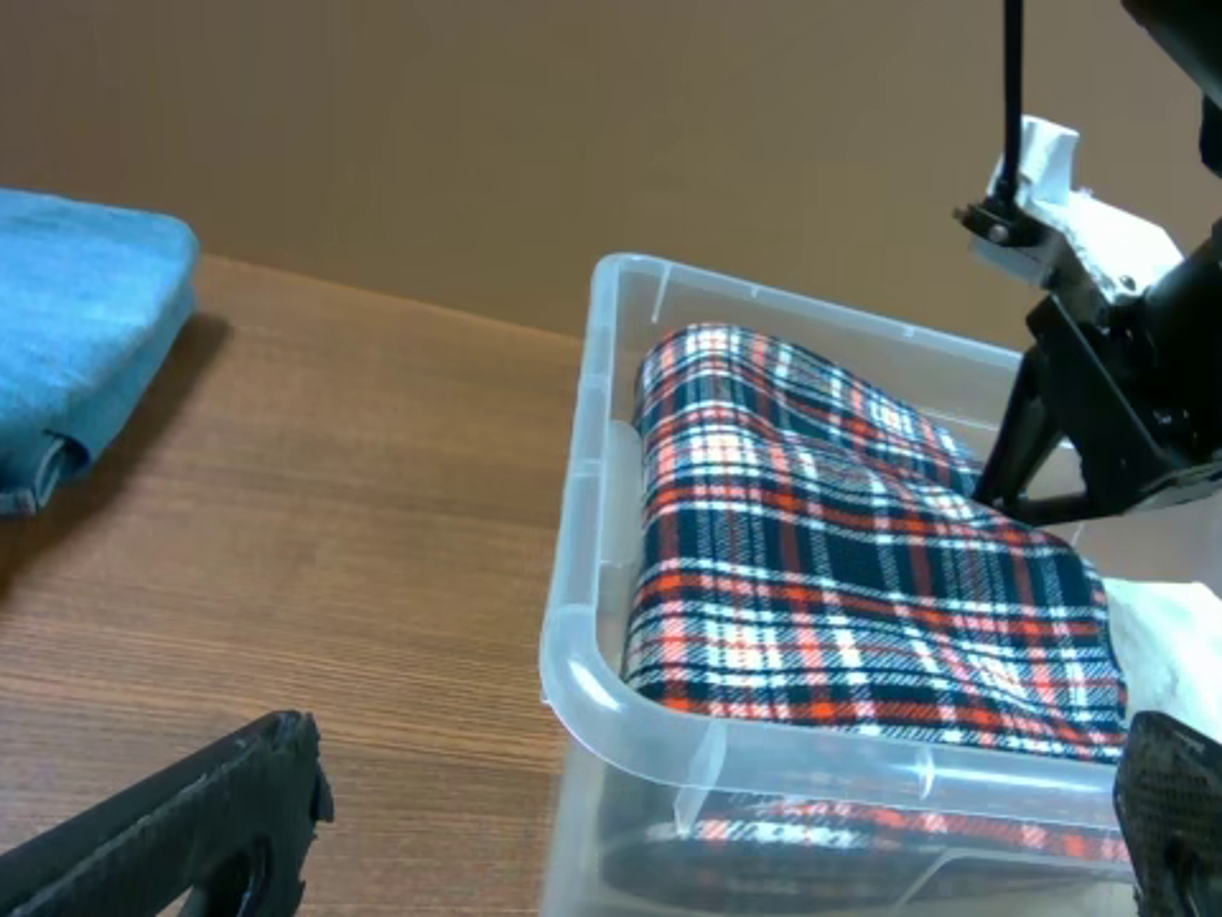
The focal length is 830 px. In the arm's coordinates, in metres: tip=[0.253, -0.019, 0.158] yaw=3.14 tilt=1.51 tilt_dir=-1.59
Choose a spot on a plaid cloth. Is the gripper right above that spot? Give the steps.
Plaid cloth: at (856, 607)
Going straight down, the gripper lands: below the picture
Offset right in the picture ≈ 0.061 m
Offset up in the picture ≈ 0.128 m
Picture right, in the arm's axes = (cos(yaw), sin(yaw)) = (cos(3.14), sin(3.14)) = (-1.000, 0.002)
Picture up, in the arm's axes = (-sin(yaw), cos(yaw)) = (-0.002, -1.000)
Move = offset right × picture right + offset up × picture up = 0.061 × (-1.000, 0.002) + 0.128 × (-0.002, -1.000) = (-0.061, -0.128) m
Target = tip + move = (0.253, -0.019) + (-0.061, -0.128) = (0.192, -0.147) m
Distance to move = √((-0.061)² + (-0.128)²) = 0.142 m
Lined up (within 0.02 m)? 0.142 ≥ 0.02, so no
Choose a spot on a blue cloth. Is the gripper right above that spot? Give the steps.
Blue cloth: at (47, 276)
Going straight down, the gripper lands: below the picture
Offset right in the picture ≈ -0.292 m
Offset up in the picture ≈ 0.306 m
Picture right, in the arm's axes = (cos(yaw), sin(yaw)) = (cos(3.14), sin(3.14)) = (-1.000, 0.002)
Picture up, in the arm's axes = (-sin(yaw), cos(yaw)) = (-0.002, -1.000)
Move = offset right × picture right + offset up × picture up = -0.292 × (-1.000, 0.002) + 0.306 × (-0.002, -1.000) = (0.291, -0.307) m
Target = tip + move = (0.253, -0.019) + (0.291, -0.307) = (0.544, -0.326) m
Distance to move = √(0.291² + (-0.307)²) = 0.423 m
Lined up (within 0.02 m)? 0.423 ≥ 0.02, so no
